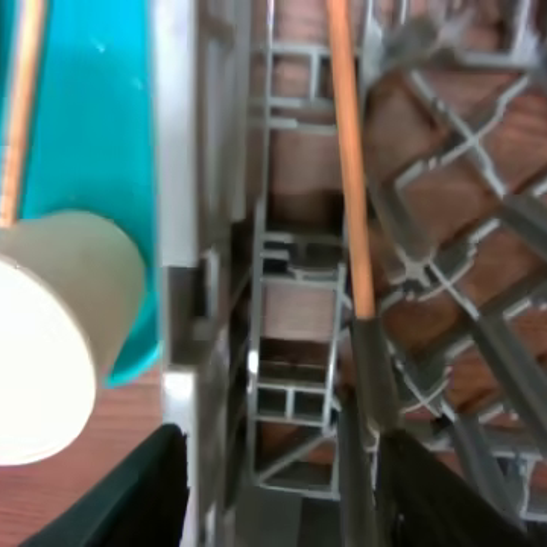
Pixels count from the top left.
Are the gripper fingertips closer than 4 inches to the teal tray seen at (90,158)?
No.
Hey, is the stick seen at (26,104) within 3 inches of your fingertips right now?
No.
